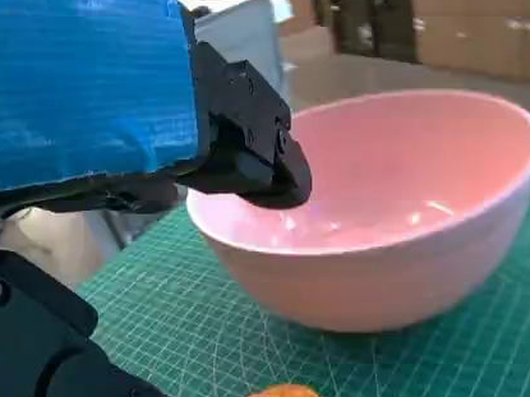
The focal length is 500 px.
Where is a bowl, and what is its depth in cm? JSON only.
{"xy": [423, 174], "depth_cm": 34.1}
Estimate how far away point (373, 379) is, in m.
0.271
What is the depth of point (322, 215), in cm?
36.8
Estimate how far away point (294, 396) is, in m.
0.225
